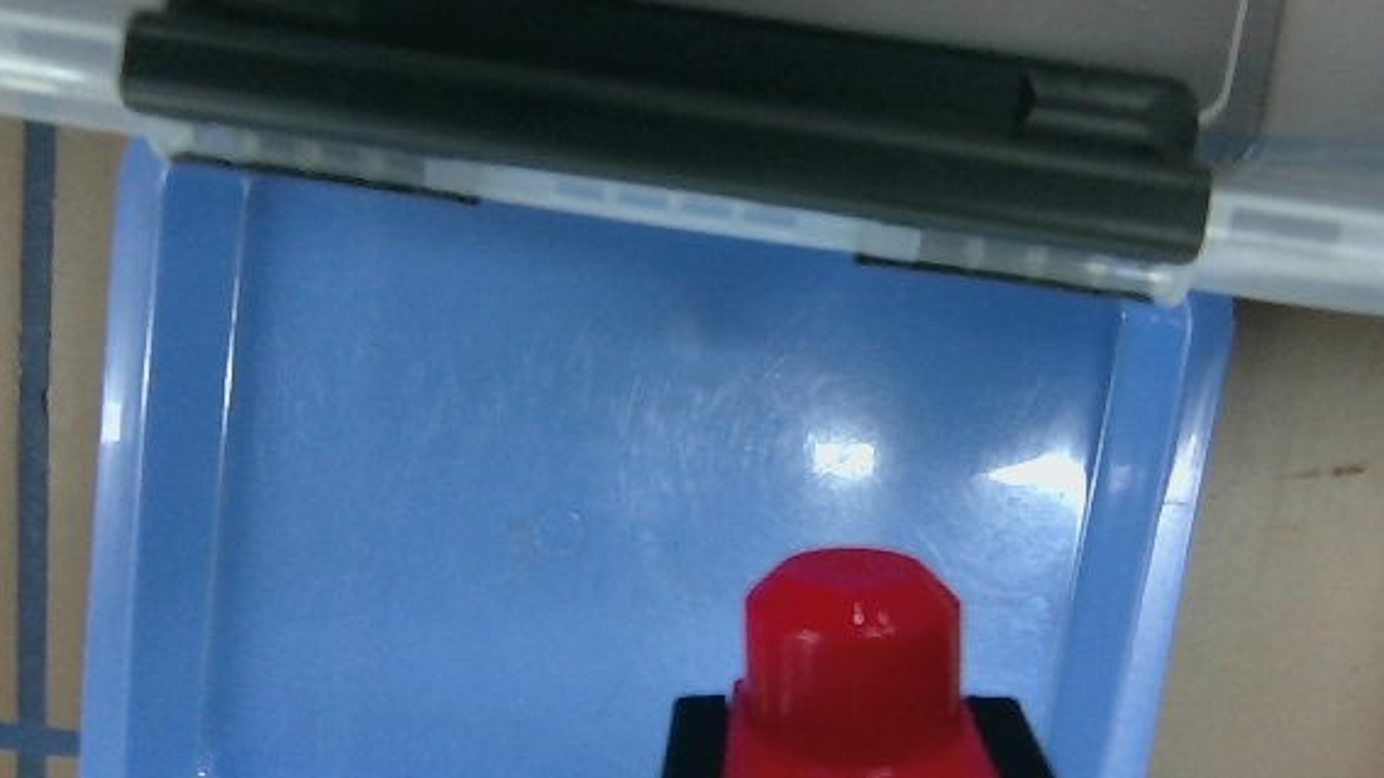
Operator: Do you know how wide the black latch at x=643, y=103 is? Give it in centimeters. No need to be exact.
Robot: It measures about 3 cm.
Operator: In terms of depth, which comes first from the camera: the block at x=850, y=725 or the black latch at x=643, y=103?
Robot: Pretty sure it's the block.
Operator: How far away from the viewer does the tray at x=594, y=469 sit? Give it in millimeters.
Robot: It's 368 mm away.
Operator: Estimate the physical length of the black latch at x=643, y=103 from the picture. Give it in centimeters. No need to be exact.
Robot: Somewhere around 18 cm.
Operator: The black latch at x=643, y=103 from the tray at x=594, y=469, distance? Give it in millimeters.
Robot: Approximately 202 mm.
